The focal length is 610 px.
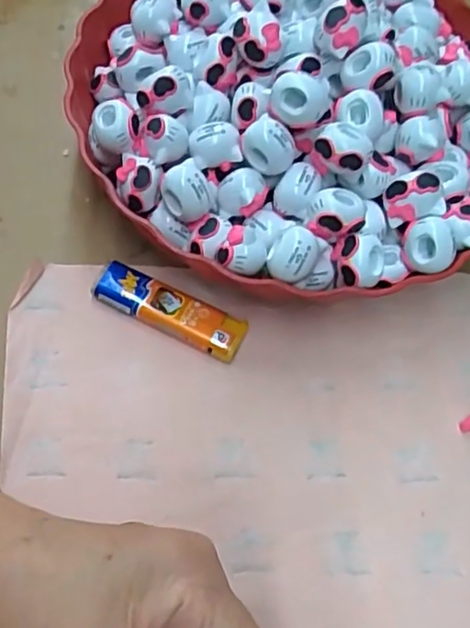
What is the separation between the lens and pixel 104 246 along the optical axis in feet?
1.08

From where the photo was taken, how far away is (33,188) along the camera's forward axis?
0.34 metres

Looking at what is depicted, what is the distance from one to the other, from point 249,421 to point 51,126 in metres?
0.21

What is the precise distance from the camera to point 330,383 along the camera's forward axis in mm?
310

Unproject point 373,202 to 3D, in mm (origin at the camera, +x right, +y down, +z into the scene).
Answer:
(65, -52, 305)

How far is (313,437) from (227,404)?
0.146ft

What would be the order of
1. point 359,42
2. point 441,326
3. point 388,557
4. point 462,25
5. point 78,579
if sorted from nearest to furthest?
point 78,579 < point 388,557 < point 359,42 < point 441,326 < point 462,25

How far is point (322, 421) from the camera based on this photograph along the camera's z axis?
300 millimetres

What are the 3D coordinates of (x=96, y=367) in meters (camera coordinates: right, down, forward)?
(-0.069, 0.027, 0.295)

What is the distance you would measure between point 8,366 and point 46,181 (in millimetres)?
115

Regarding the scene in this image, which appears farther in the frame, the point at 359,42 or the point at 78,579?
the point at 359,42

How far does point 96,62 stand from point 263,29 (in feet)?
0.35

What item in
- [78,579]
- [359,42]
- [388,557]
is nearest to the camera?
[78,579]

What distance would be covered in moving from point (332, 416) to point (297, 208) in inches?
3.99

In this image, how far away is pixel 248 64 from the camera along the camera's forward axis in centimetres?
31.8

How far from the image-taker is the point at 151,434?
0.28m

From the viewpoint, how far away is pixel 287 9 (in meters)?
0.33

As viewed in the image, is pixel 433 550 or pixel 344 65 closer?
pixel 433 550

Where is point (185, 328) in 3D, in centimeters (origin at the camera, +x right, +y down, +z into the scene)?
(-2.5, 0.8, 30.0)

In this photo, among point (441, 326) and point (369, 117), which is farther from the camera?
point (441, 326)

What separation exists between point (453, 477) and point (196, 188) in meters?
0.18

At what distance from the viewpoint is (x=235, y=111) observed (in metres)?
0.30

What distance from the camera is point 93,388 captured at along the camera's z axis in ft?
0.95
